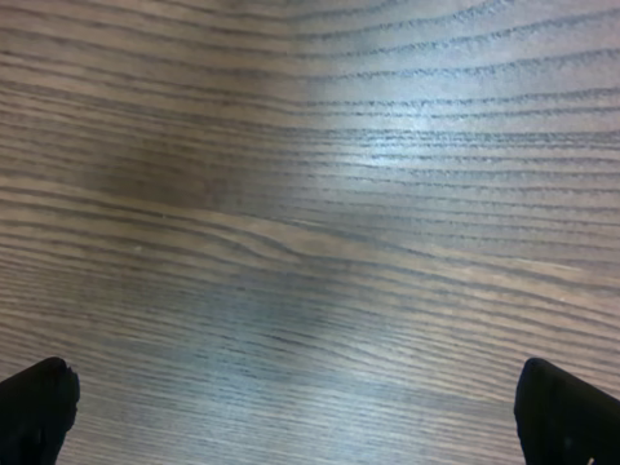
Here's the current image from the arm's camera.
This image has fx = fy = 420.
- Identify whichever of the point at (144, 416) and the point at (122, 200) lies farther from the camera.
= point at (144, 416)
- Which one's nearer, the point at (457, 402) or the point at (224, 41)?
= point at (224, 41)
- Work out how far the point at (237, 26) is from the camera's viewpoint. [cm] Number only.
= 16.6
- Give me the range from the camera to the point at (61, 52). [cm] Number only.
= 16.8
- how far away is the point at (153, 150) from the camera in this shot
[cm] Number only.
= 17.8
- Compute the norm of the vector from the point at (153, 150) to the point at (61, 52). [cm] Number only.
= 5.4
